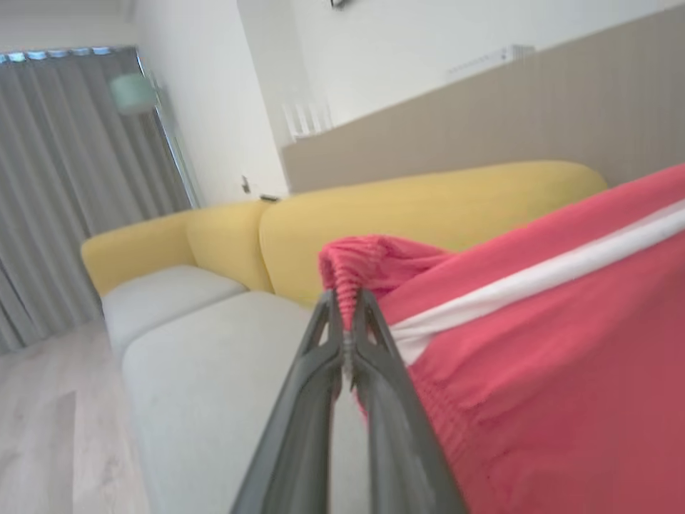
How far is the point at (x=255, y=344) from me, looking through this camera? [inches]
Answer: 34.9
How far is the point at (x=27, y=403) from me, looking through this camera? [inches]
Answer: 63.2
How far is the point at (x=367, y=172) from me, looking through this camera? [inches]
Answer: 48.2
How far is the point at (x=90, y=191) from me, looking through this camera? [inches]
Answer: 105.3
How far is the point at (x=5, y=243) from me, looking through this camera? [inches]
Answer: 93.6
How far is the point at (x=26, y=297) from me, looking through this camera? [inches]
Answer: 96.8
